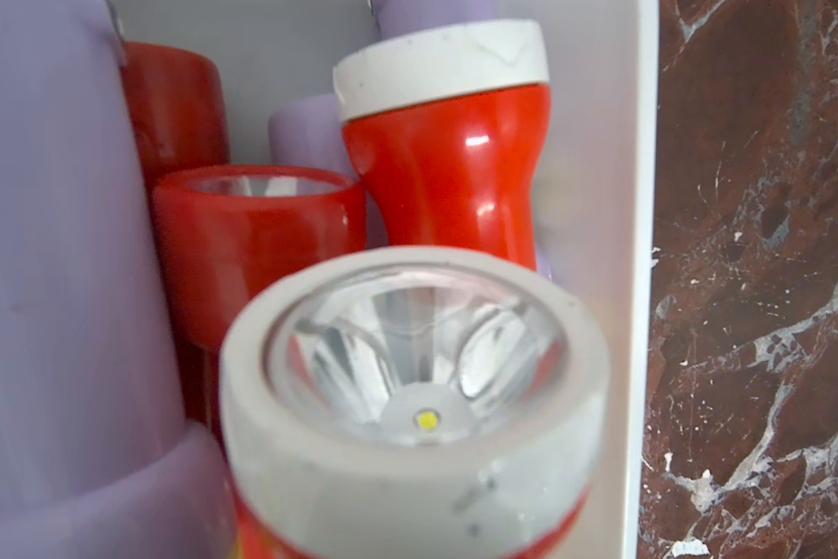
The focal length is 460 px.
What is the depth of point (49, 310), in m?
0.077
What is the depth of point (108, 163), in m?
0.083
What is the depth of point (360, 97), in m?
0.091
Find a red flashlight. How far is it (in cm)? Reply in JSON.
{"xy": [443, 95], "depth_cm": 8.7}
